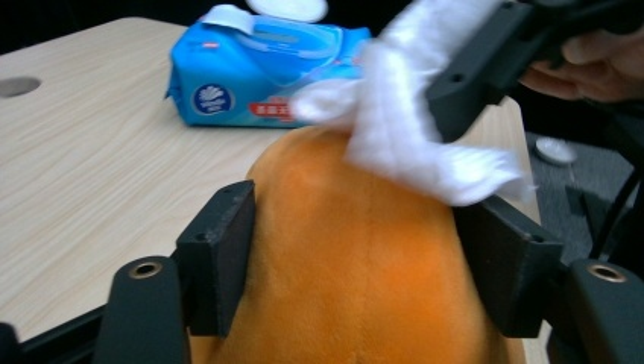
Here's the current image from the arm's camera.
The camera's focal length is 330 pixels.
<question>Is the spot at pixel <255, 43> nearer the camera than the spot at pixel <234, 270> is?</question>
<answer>No</answer>
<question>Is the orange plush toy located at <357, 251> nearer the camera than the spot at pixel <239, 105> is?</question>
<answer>Yes</answer>
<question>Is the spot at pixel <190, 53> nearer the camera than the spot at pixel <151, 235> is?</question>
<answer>No</answer>
